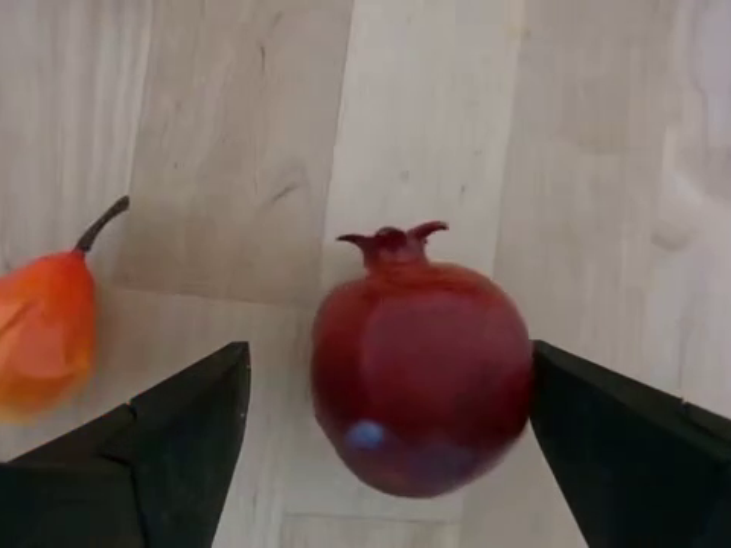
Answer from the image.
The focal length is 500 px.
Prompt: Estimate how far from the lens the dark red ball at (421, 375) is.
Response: 9.2 cm.

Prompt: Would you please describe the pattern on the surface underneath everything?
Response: It has pale wood grain with a few darker marks and visible seams between the planks.

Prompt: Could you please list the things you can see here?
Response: Pomegranate-like fruit, pear-like fruit, gripper jaws, wooden surface

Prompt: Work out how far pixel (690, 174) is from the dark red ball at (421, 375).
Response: 12.0 cm.

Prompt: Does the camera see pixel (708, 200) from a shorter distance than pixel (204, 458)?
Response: No.

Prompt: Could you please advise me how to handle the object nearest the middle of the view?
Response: Grip gently around its sides

